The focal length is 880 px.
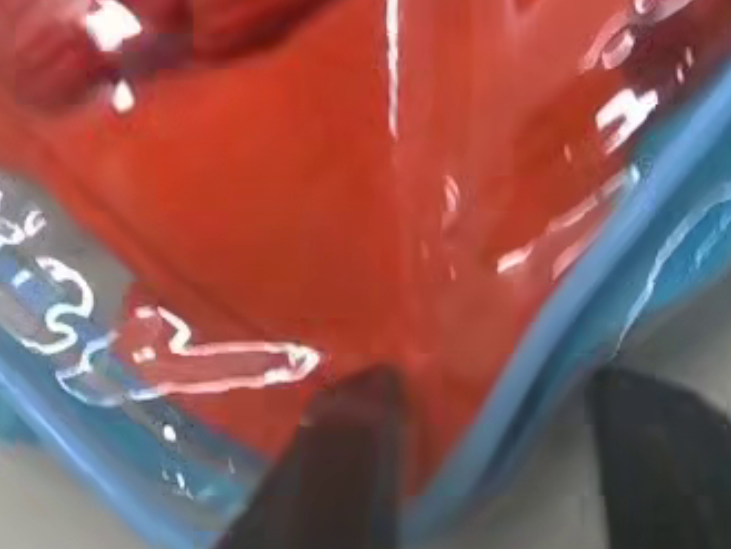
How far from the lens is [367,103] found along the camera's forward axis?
0.347ft

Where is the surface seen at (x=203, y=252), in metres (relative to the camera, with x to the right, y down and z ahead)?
(-0.020, -0.003, 0.113)

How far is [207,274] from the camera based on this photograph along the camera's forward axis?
11.3 cm

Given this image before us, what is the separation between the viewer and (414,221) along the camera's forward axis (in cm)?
10.1

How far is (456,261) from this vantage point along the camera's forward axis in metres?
0.098

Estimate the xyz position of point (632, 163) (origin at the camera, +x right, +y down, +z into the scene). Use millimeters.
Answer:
(29, -12, 93)

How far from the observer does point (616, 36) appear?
0.095 m

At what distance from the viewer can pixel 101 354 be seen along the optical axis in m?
0.121

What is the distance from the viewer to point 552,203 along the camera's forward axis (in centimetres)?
9.5

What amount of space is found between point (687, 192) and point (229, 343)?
0.058 meters

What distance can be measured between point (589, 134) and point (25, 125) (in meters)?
0.076

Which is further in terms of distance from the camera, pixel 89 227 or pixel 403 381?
pixel 89 227

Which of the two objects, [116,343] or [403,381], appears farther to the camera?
[116,343]

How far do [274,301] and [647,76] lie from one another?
0.167ft

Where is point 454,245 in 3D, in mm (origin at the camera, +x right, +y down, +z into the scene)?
(10, -3, 98)

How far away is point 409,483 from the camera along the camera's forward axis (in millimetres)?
90

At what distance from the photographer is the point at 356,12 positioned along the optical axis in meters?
0.107

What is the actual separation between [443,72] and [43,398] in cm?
6.8

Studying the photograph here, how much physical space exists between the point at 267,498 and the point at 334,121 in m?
0.050

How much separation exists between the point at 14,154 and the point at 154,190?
0.94 inches
